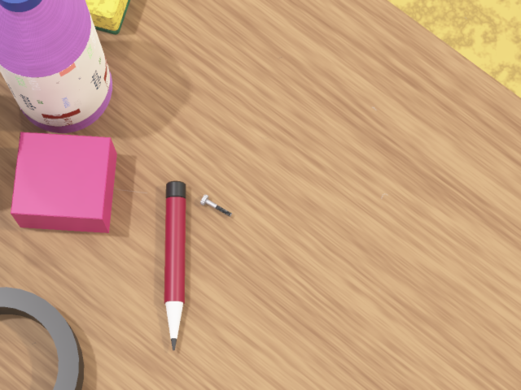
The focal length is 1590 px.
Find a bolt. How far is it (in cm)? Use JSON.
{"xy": [214, 205], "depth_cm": 102.5}
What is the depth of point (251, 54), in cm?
105.8
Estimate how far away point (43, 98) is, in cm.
98.0
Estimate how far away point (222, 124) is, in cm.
104.5
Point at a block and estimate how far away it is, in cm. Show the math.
Pixel: (64, 182)
Edges: (14, 179), (113, 185)
Size in the image = sqrt((113 - 14)^2 + (185 - 179)^2) = 99 px
Actual size: about 6.4 cm
Depth = focal length * actual size / size in the image = 1590 * 6.4 / 99 = 102.8 cm
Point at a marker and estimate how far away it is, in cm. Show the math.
Pixel: (175, 255)
Edges: (173, 350), (175, 181)
Size in the image = sqrt((175 - 173)^2 + (350 - 181)^2) = 169 px
Actual size: about 10.9 cm
Depth = focal length * actual size / size in the image = 1590 * 10.9 / 169 = 102.6 cm
